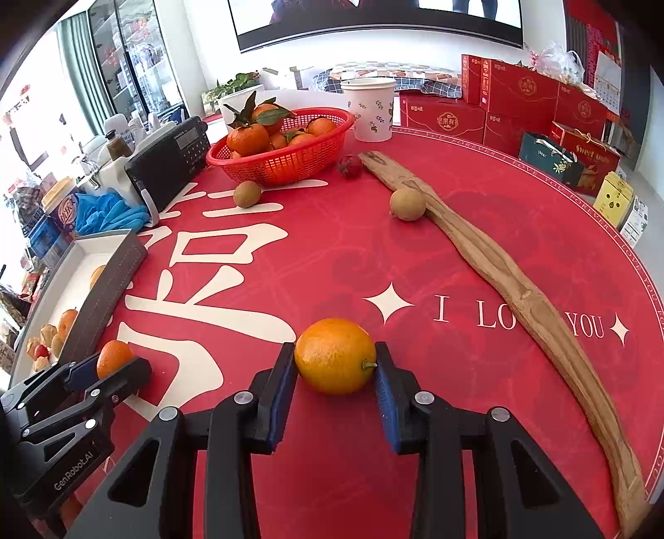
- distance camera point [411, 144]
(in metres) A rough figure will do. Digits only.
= 0.29
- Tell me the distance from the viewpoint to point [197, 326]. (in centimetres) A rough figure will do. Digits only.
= 16
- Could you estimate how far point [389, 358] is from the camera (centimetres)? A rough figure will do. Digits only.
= 10
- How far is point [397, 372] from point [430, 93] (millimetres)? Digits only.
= 1498
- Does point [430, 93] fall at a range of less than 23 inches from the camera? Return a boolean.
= False
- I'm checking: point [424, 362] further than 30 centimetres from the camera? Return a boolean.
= False
